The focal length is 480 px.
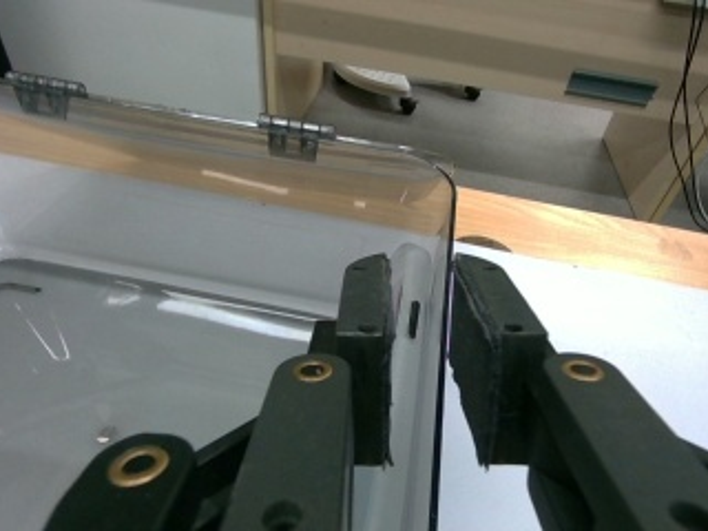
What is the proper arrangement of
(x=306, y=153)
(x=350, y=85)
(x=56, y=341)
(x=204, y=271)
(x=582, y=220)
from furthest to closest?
1. (x=350, y=85)
2. (x=582, y=220)
3. (x=204, y=271)
4. (x=56, y=341)
5. (x=306, y=153)

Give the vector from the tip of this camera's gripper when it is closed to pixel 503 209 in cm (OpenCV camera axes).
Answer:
(10.2, -5.0, 25.6)

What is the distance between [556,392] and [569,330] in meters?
0.207

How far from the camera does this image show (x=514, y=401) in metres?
0.076

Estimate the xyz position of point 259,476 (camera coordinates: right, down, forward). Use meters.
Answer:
(-0.010, 0.023, 0.052)

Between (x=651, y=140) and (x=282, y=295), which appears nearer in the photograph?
(x=282, y=295)

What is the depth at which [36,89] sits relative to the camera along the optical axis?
19.7 cm

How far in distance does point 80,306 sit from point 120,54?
4.491ft

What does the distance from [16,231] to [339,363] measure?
259 mm

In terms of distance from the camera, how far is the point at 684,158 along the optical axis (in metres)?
1.278

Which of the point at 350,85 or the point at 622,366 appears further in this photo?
the point at 350,85

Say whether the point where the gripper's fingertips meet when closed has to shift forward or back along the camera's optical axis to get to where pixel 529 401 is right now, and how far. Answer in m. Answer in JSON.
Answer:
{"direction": "back", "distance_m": 0.037}

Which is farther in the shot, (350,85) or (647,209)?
(350,85)

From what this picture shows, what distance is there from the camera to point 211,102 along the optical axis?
1419mm

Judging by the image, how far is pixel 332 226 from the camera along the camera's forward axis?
8.47 inches

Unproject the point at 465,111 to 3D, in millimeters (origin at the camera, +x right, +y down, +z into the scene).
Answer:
(452, -620, 1914)

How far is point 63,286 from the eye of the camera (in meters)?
0.250

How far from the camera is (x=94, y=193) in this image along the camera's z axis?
23.9cm

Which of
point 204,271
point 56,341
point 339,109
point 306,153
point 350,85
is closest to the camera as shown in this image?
point 306,153

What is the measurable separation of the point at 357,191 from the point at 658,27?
4.084 ft

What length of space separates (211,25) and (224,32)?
0.117 ft

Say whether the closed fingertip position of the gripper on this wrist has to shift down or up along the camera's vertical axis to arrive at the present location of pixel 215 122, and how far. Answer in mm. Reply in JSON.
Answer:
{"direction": "up", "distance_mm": 62}

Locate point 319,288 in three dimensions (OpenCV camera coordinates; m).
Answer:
(-0.017, 0.012, 0.247)

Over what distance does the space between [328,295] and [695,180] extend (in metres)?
1.595

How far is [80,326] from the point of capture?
0.233 metres

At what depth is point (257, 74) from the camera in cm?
133.6

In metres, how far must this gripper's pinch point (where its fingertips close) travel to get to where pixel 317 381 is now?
0.050
